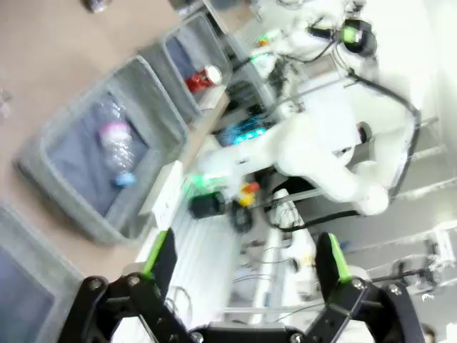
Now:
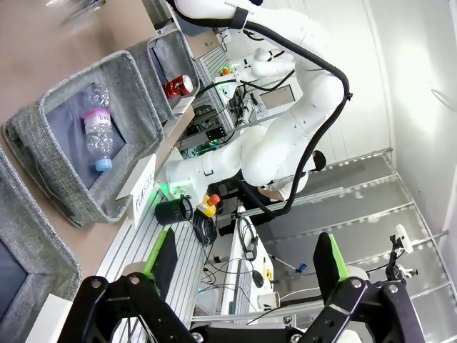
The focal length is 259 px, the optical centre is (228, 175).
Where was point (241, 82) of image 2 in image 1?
[279, 55]
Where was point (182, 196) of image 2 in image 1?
[215, 188]
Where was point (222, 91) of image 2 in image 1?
[259, 66]
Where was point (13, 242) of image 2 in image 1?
[38, 274]
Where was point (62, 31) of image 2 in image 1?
[67, 40]
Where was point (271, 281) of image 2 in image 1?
[311, 265]
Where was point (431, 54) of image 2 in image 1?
out of view
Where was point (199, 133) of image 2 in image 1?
[239, 109]
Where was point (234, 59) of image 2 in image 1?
[271, 29]
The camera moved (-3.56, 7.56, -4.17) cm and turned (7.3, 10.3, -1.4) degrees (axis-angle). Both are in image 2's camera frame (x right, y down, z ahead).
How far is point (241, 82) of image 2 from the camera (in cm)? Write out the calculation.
Match in image 1: (279, 55)
Lens distortion: too large to triangulate
Estimated depth ~ 189.4 cm
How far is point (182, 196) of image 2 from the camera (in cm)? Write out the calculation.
Match in image 1: (215, 188)
Lens distortion: small
Without the rotation = (215, 188) rotated by (-7.3, -10.3, 1.4) degrees = (166, 221)
Parallax in y = 221 - 196 = 25 px
Pixels from centre = 221 - 175 = 46 px
Depth = (focal length * move down - pixels from centre * move ahead) / parallax = (259 * 7.56 - 46 * (-4.17)) / 25 = (1958.04 - (-191.82)) / 25 = 2149.86 / 25 = 86.0 cm
